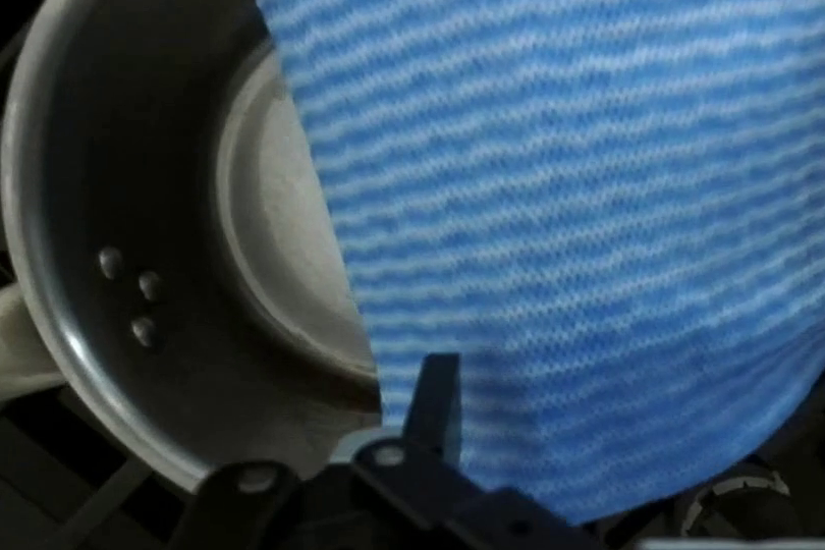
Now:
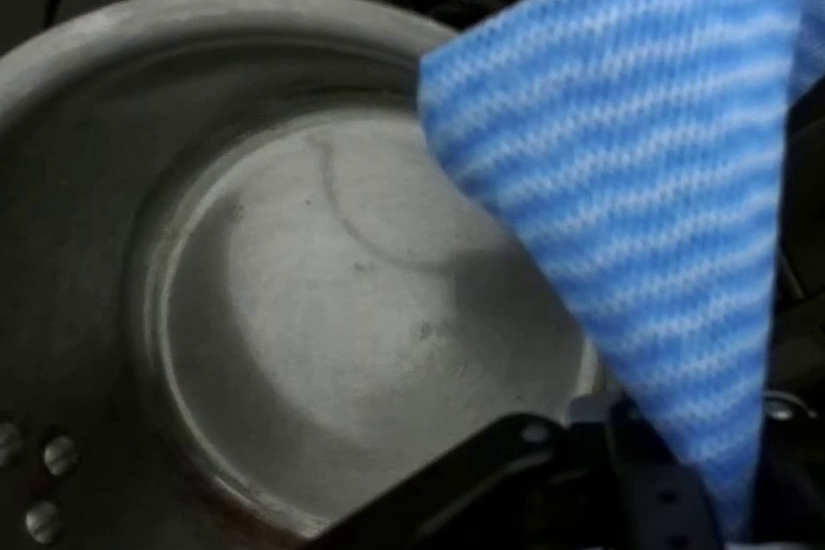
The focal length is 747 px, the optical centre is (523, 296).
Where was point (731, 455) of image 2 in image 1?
on the gripper
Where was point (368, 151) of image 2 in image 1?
hidden
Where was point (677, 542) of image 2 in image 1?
on the gripper
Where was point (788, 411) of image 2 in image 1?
on the gripper
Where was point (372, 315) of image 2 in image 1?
hidden
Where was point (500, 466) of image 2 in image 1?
on the gripper
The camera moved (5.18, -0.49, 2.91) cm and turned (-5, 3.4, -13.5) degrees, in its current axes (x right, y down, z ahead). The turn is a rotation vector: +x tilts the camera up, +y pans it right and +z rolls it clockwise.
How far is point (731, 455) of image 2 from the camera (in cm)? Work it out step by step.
Match in image 1: it moves with the camera, so can't triangulate
Depth by eye ≈ 11.3 cm
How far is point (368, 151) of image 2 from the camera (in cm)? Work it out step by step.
Match in image 1: hidden, so can't triangulate
Depth by eye ≈ 18.7 cm
